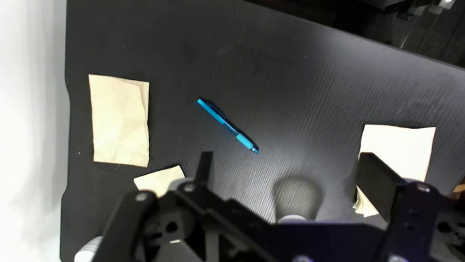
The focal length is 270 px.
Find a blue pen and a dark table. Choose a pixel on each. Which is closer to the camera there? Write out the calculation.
Blue pen: at (231, 128), depth ≈ 45.5 cm
Dark table: at (308, 72), depth ≈ 40.8 cm
Compare the depths: 40.8 < 45.5
Closer to the camera: dark table
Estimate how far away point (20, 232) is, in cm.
52.4
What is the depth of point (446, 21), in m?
1.025
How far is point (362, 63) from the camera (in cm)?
39.2
